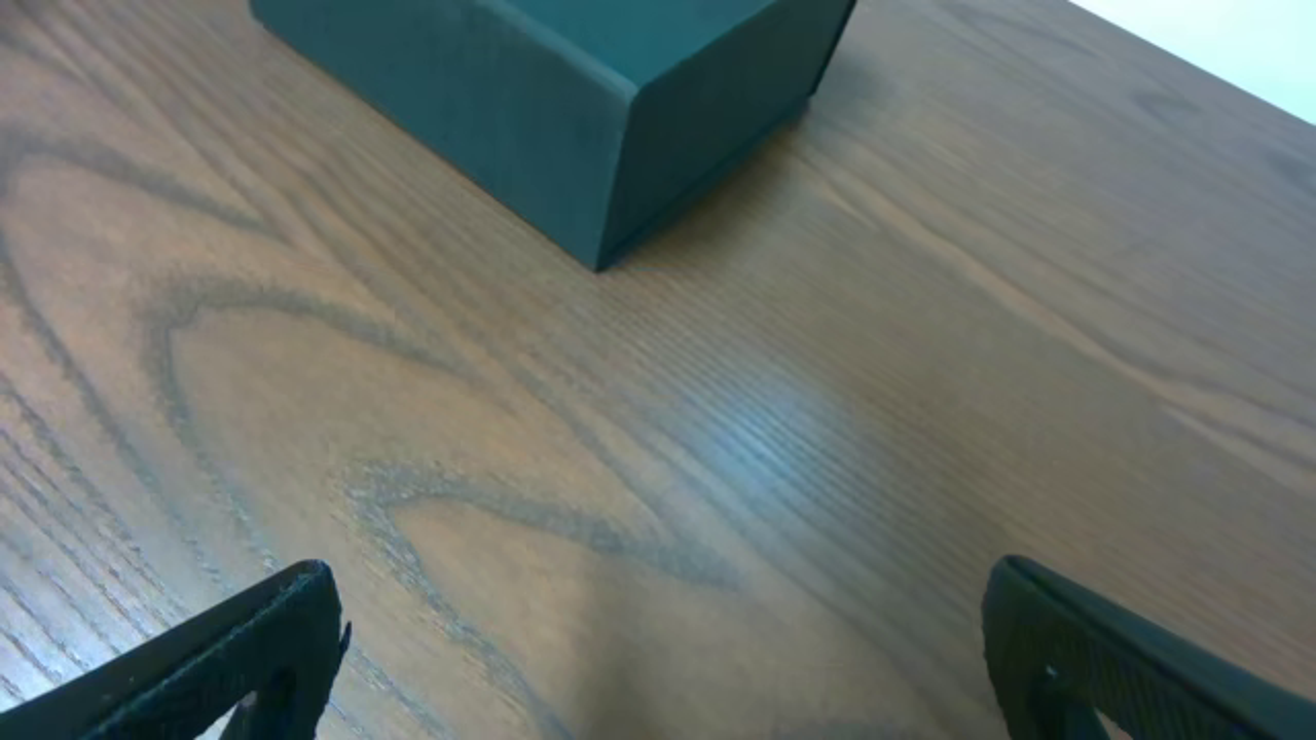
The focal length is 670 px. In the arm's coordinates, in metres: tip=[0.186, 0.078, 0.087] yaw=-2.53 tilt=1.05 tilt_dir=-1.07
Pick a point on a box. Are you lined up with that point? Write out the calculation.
Box: pixel (597, 103)
Where the gripper would land, going straight down: (583, 710)
Offset right in the picture ≈ -0.013 m (measured in the arm's xy plane; from this camera angle, the point appears right of the landing spot)
Offset up in the picture ≈ 0.153 m
Picture right, in the arm's axes = (cos(yaw), sin(yaw)) = (cos(-2.53), sin(-2.53)) = (-0.819, -0.574)
Picture up, in the arm's axes = (-sin(yaw), cos(yaw)) = (0.574, -0.819)
Move = offset right * picture right + offset up * picture up = -0.013 * (-0.819, -0.574) + 0.153 * (0.574, -0.819) = (0.098, -0.118) m
New position = tip + move = (0.186, 0.078) + (0.098, -0.118) = (0.284, -0.040) m
Distance to move = sqrt(0.098^2 + (-0.118)^2) = 0.153 m
Lined up (within 0.02 m)? 0.153 >= 0.02, so no
